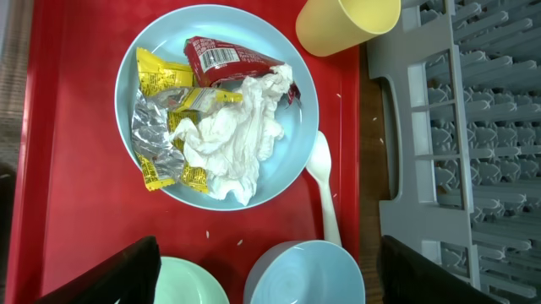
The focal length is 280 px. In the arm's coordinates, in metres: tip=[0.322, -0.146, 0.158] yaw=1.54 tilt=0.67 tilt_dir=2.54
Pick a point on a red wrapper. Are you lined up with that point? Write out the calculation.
Red wrapper: at (224, 59)
Going straight down, the gripper lands at: (199, 208)
Error right in the picture ~ 0.012 m
Error up in the picture ~ 0.121 m
Picture right, in the arm's axes = (cos(yaw), sin(yaw)) = (cos(1.54), sin(1.54)) = (0.031, 1.000)
Picture up, in the arm's axes = (-sin(yaw), cos(yaw)) = (-1.000, 0.031)
Move = error right * picture right + error up * picture up = 0.012 * (0.031, 1.000) + 0.121 * (-1.000, 0.031) = (-0.121, 0.016) m
Goal = tip + move = (0.322, -0.146) + (-0.121, 0.016) = (0.201, -0.130) m
Distance to move = sqrt((-0.121)**2 + 0.016**2) = 0.122 m
Lined up (within 0.02 m)? 0.122 >= 0.02, so no
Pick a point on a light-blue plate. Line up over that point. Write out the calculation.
Light-blue plate: at (297, 127)
Going straight down, the gripper lands at: (199, 208)
Error right in the picture ~ 0.101 m
Error up in the picture ~ 0.079 m
Picture right, in the arm's axes = (cos(yaw), sin(yaw)) = (cos(1.54), sin(1.54)) = (0.031, 1.000)
Picture up, in the arm's axes = (-sin(yaw), cos(yaw)) = (-1.000, 0.031)
Move = error right * picture right + error up * picture up = 0.101 * (0.031, 1.000) + 0.079 * (-1.000, 0.031) = (-0.076, 0.103) m
Goal = tip + move = (0.322, -0.146) + (-0.076, 0.103) = (0.246, -0.043) m
Distance to move = sqrt((-0.076)**2 + 0.103**2) = 0.128 m
Lined up to begin with (within 0.02 m)? 0.128 >= 0.02, so no
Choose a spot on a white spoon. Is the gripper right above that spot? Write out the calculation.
White spoon: at (325, 186)
Going straight down, the gripper lands at: (199, 208)
Error right in the picture ~ 0.133 m
Error up in the picture ~ 0.018 m
Picture right, in the arm's axes = (cos(yaw), sin(yaw)) = (cos(1.54), sin(1.54)) = (0.031, 1.000)
Picture up, in the arm's axes = (-sin(yaw), cos(yaw)) = (-1.000, 0.031)
Move = error right * picture right + error up * picture up = 0.133 * (0.031, 1.000) + 0.018 * (-1.000, 0.031) = (-0.014, 0.134) m
Goal = tip + move = (0.322, -0.146) + (-0.014, 0.134) = (0.308, -0.012) m
Distance to move = sqrt((-0.014)**2 + 0.134**2) = 0.135 m
Lined up (within 0.02 m)? 0.135 >= 0.02, so no
